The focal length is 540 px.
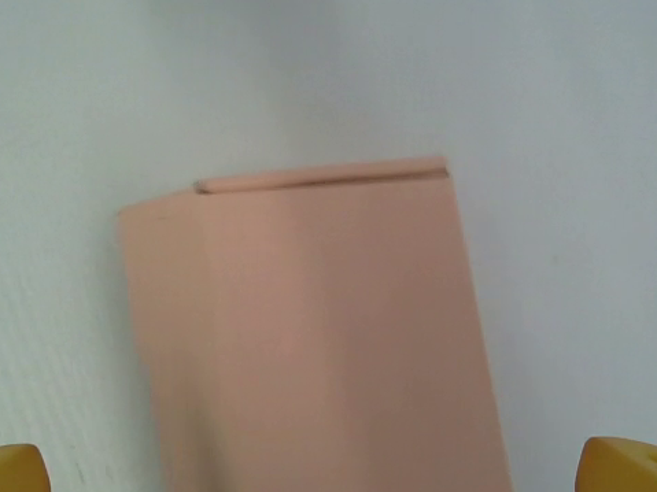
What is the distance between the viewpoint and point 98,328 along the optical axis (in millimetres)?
188

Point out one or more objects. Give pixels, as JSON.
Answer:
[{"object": "box", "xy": [317, 376]}]

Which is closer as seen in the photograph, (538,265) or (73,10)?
(73,10)

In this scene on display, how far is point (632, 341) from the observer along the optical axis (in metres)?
0.310

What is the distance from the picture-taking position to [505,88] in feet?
0.972

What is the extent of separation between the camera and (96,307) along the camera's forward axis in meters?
0.189

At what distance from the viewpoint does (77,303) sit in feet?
0.611

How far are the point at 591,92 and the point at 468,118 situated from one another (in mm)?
100

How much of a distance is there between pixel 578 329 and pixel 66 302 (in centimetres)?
25.3

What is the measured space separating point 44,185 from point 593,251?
279 mm

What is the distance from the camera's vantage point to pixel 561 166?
306 mm

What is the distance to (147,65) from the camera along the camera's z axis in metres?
0.211

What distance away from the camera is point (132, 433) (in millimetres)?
187

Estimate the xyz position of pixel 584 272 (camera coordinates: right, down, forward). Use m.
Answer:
(0.142, 0.015, 0.302)

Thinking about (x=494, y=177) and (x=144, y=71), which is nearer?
(x=144, y=71)

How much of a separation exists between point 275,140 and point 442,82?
0.100 m

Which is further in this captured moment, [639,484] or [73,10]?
[73,10]

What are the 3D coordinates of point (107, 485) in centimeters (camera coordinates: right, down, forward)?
(-7.8, 8.4, 18.1)
